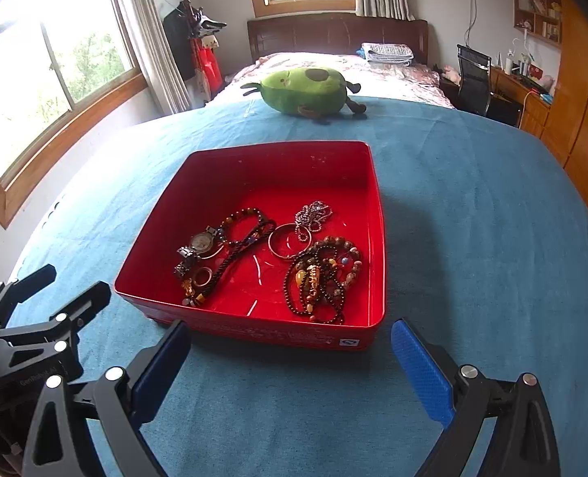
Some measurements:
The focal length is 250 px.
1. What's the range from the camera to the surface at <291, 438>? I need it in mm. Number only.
160
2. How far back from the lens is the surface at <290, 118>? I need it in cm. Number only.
48.4
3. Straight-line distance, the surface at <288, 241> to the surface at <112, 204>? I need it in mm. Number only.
382
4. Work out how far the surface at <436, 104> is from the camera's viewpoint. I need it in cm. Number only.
124.6
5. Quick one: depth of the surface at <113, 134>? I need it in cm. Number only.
125.6
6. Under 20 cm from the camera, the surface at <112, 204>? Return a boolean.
false
